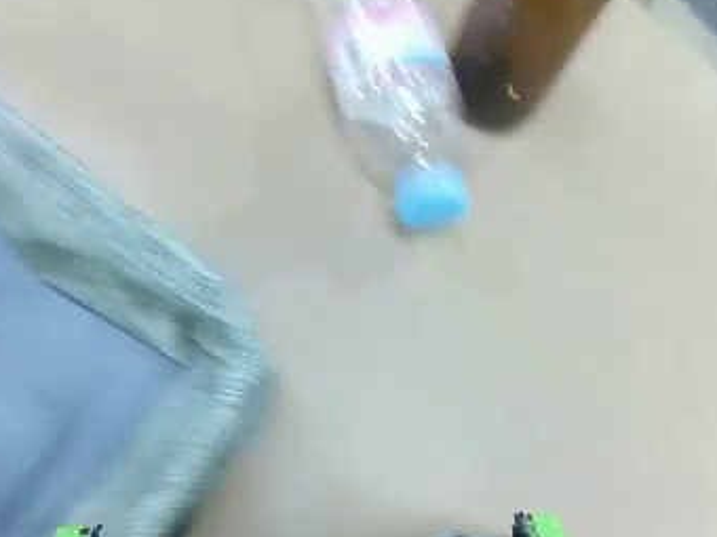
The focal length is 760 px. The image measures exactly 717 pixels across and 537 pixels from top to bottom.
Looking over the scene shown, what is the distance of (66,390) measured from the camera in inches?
12.31

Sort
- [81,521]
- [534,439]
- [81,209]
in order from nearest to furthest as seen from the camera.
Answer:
[81,209] < [81,521] < [534,439]

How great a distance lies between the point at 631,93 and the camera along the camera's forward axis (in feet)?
1.34

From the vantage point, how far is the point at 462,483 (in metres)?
0.33

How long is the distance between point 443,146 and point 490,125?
28mm

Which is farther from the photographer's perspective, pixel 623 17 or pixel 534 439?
pixel 623 17

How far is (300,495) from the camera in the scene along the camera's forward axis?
0.32 meters

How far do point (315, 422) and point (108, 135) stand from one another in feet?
0.56

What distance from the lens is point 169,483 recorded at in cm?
21.8

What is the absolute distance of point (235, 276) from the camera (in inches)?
13.57

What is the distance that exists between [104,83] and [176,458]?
22.1 cm

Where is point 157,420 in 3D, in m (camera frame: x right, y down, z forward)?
(-0.086, 0.064, 0.312)

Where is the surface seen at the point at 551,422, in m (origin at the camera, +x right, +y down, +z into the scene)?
(0.092, 0.072, 0.348)

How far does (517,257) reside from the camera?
1.212ft

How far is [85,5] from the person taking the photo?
374 millimetres

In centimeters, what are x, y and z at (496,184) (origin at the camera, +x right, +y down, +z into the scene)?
(7.0, -4.3, 37.9)

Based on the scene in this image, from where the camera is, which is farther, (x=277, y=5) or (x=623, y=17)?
(x=623, y=17)

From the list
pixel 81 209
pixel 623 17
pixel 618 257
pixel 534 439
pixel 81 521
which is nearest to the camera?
pixel 81 209

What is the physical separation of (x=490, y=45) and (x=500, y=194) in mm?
82

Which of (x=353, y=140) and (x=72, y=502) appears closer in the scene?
(x=72, y=502)

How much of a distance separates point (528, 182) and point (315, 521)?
197 mm

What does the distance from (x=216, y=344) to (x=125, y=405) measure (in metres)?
0.10

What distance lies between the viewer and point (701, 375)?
1.205 feet
